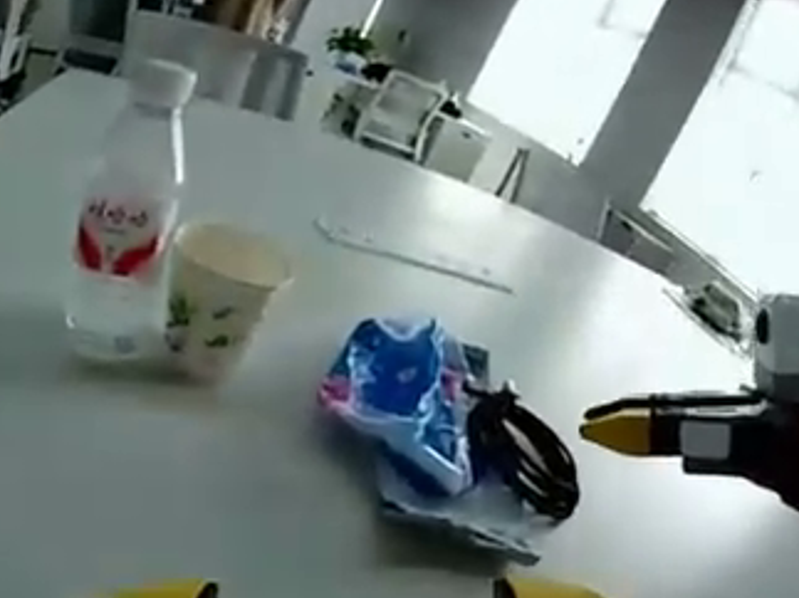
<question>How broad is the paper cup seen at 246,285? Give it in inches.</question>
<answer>2.2 in</answer>
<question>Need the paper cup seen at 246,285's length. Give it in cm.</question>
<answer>8.9 cm</answer>
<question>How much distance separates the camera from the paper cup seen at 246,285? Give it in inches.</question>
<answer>10.8 in</answer>
